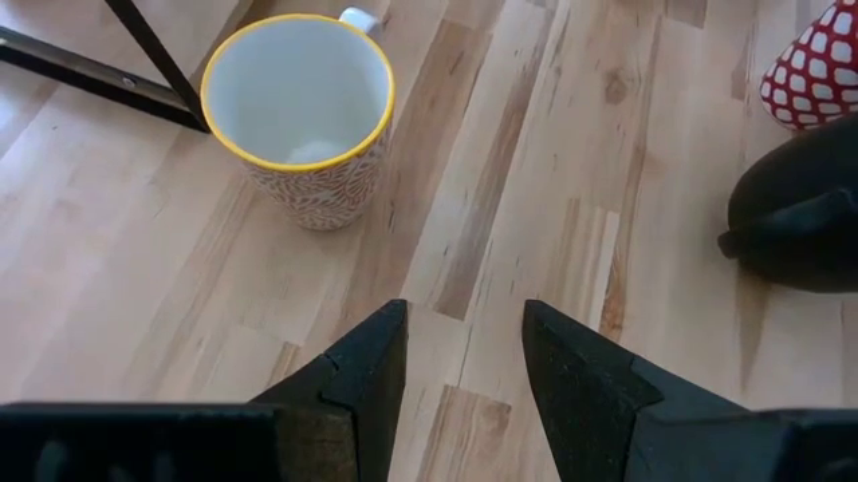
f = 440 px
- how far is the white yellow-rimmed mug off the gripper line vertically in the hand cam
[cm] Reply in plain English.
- In the wrist view, the vertical jog that puts the tool tip in line with the white yellow-rimmed mug is 5.5cm up.
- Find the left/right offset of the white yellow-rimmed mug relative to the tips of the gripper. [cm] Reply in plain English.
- Taken left-right from the claw, the white yellow-rimmed mug is located 8.5cm to the left.
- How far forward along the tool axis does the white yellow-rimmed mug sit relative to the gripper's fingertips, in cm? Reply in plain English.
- Only counting the approach direction, the white yellow-rimmed mug is forward of the fingertip plane by 16.2cm.
